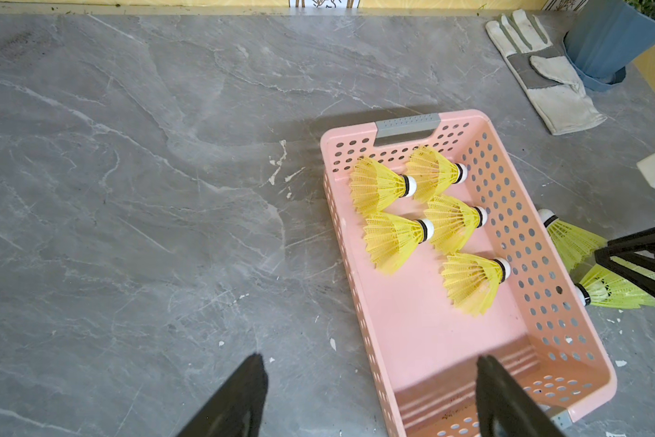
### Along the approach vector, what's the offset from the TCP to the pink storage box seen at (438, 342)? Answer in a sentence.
The along-axis distance from the fingertips to the pink storage box seen at (438, 342) works out to 17 cm.

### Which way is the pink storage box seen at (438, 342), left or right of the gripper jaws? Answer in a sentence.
To center on the pink storage box seen at (438, 342), the arm must translate right.

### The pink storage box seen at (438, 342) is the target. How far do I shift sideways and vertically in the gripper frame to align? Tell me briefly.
Move the gripper 8 cm right and 20 cm down.

